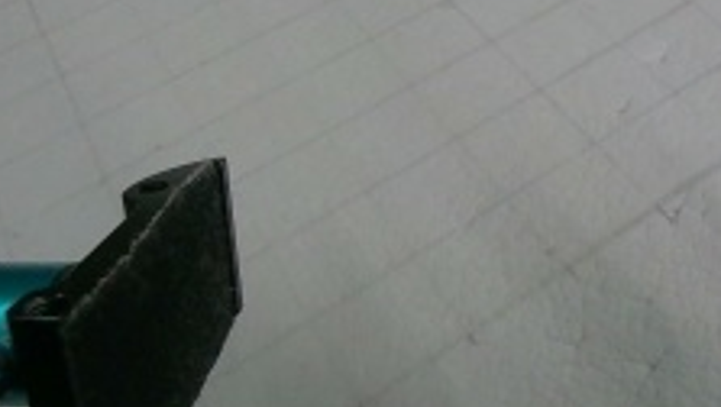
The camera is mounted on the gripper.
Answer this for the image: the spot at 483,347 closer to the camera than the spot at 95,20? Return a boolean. True
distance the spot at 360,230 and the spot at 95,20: 104 millimeters.
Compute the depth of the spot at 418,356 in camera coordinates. 131 millimeters.
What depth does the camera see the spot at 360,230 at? 148 millimeters.
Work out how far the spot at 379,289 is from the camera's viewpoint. 140 millimeters.
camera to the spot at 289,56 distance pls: 178 millimeters.
